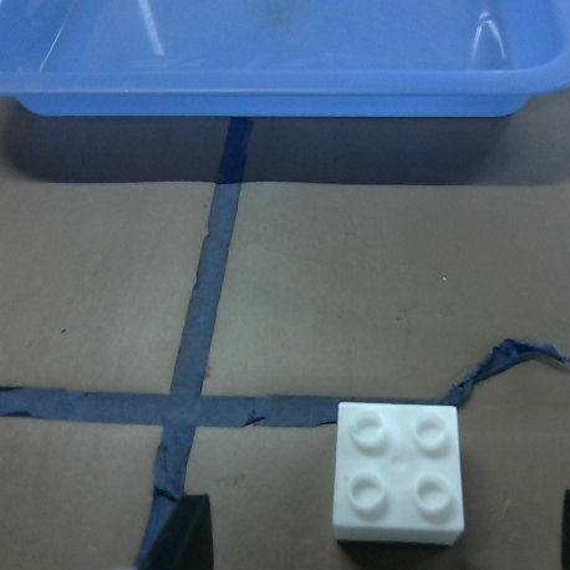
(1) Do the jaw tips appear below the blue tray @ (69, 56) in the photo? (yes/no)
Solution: Yes
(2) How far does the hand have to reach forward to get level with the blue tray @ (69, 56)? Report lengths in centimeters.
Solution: 13.4 cm
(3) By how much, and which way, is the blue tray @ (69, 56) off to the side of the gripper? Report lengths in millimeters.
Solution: Left: 142 mm
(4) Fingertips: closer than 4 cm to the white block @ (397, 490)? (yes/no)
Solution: Yes
